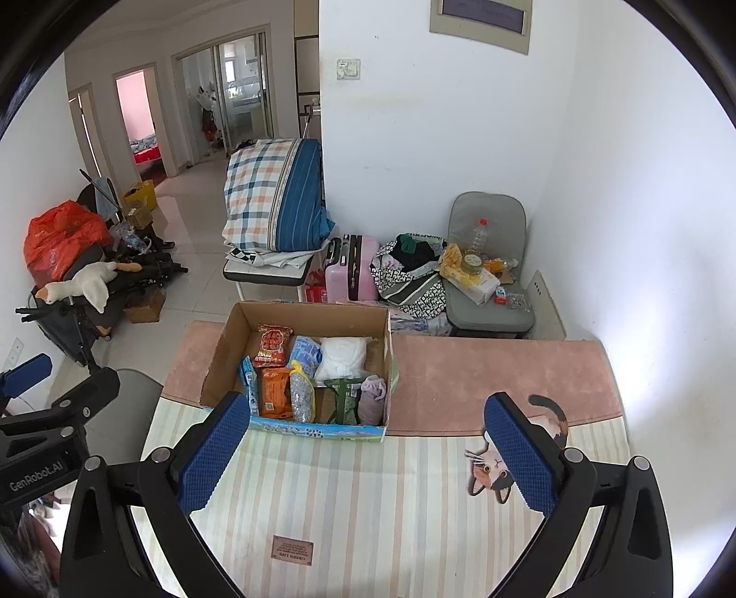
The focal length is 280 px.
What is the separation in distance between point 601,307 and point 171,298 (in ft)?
7.847

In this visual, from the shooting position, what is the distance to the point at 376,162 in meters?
1.069

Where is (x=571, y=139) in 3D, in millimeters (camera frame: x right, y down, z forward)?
(817, -686, 739)

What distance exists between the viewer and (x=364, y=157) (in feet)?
3.469

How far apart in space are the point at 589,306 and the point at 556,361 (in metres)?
0.311

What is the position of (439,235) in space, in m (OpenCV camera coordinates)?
(0.361, -0.373, 1.314)

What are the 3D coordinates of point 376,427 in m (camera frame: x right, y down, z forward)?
(0.017, 0.177, 0.414)

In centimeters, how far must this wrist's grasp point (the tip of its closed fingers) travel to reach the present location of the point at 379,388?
37.1

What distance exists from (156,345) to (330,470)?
161.2 cm

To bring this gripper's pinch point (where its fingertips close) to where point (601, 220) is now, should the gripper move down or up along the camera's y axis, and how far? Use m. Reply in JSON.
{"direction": "up", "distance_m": 0.340}

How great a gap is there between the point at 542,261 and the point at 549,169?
1.410 feet

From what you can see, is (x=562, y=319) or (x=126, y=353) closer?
(x=562, y=319)

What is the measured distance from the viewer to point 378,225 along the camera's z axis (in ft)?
4.278

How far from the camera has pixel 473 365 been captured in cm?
62.0

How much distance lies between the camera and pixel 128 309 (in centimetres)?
148.5

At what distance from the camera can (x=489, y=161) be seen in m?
0.994

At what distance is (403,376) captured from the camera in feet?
1.977

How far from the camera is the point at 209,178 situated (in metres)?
3.155

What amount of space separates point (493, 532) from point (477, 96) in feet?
4.360

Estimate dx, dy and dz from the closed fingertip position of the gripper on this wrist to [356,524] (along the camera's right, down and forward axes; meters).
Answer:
(-0.017, 0.338, 0.272)

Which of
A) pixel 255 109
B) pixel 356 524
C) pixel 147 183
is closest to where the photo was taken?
pixel 356 524

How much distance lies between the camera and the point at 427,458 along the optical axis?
48.4 cm

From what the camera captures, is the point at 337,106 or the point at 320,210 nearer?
the point at 337,106

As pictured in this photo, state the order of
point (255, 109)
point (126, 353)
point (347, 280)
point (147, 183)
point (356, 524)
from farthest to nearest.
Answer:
1. point (255, 109)
2. point (147, 183)
3. point (126, 353)
4. point (347, 280)
5. point (356, 524)

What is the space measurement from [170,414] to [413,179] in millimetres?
1202

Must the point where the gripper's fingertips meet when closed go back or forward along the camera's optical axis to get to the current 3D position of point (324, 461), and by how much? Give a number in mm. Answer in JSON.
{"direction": "forward", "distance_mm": 350}

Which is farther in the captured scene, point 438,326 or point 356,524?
point 438,326
